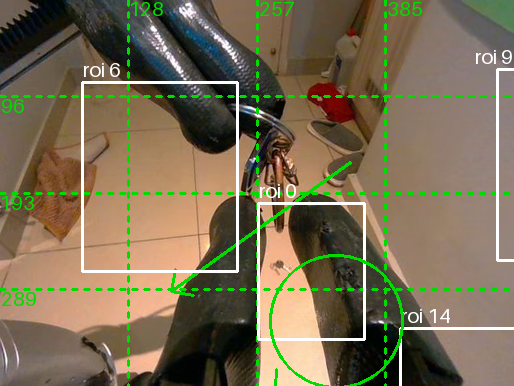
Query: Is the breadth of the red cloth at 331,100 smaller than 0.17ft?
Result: no
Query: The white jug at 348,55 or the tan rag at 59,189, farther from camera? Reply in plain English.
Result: The white jug, by depth.
